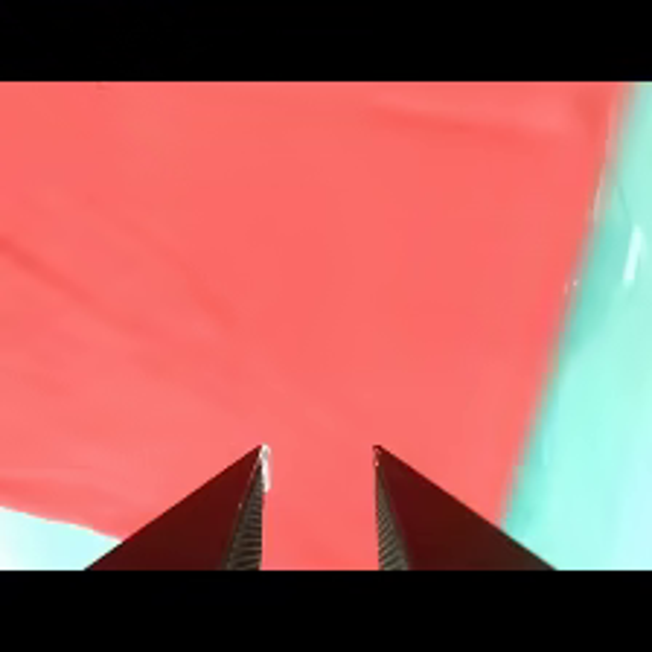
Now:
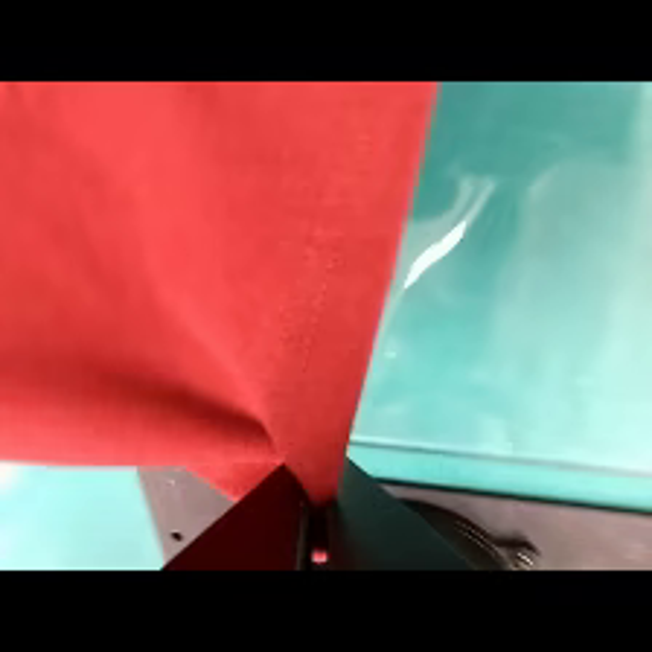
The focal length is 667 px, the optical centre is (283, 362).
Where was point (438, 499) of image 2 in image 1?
out of view
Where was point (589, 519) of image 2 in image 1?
out of view
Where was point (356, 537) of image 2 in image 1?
on the gripper
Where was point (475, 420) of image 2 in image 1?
out of view
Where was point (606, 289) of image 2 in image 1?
out of view
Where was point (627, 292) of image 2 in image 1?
out of view
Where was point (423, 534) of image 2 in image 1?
on the gripper
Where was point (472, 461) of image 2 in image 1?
out of view
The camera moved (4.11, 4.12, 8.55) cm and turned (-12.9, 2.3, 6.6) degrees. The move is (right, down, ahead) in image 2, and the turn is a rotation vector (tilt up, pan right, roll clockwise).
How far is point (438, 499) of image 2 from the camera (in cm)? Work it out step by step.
In image 1: out of view, so can't triangulate
Depth by eye ≈ 32.0 cm
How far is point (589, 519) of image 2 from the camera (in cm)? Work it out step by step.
In image 1: out of view, so can't triangulate
Depth by eye ≈ 30.6 cm
